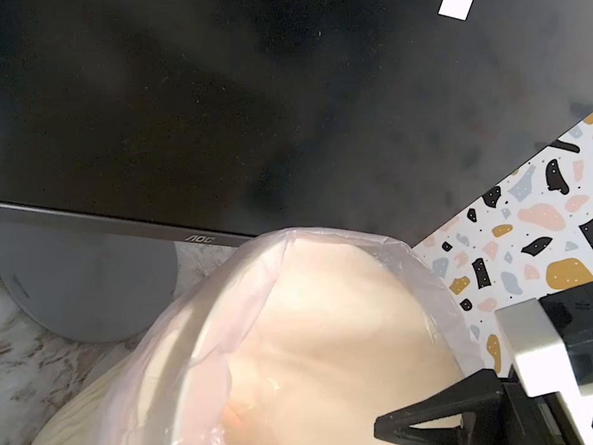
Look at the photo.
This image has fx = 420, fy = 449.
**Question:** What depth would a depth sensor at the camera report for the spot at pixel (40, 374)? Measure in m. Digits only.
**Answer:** 0.370

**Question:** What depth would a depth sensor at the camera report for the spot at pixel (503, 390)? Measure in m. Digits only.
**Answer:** 0.244

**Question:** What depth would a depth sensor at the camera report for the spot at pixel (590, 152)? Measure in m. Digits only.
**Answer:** 0.692

